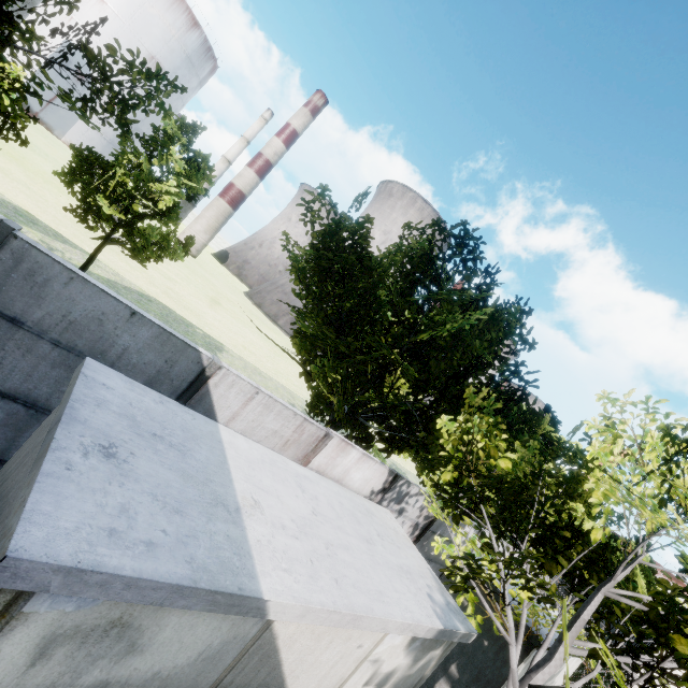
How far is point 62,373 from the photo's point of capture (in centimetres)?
466

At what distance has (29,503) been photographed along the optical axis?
5.94 ft

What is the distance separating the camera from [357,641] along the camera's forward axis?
3.49 m

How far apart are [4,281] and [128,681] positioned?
427 cm

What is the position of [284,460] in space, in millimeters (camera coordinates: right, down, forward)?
(-839, 1640, 4836)

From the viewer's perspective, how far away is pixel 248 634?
2668mm

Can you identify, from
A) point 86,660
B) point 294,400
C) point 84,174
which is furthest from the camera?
point 294,400

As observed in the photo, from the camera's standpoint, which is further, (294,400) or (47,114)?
(47,114)

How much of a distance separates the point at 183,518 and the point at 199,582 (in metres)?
0.49

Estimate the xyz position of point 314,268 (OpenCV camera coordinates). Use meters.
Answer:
(-0.70, -1.79, 8.12)

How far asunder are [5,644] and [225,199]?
69162mm

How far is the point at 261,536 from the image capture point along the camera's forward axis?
3020 mm

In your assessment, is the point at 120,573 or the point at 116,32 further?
the point at 116,32

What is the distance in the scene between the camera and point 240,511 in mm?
3102

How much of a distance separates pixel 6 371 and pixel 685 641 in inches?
341

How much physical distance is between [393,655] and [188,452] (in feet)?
11.1

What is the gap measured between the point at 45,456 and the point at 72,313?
3035mm

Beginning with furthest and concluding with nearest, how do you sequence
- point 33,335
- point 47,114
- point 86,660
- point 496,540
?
point 47,114
point 496,540
point 33,335
point 86,660

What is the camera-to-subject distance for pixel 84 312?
14.7ft

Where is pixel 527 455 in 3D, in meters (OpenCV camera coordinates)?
(4.52, 2.74, 8.48)

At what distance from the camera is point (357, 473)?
824 cm

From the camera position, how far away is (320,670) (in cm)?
337

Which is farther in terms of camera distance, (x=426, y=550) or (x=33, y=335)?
(x=426, y=550)
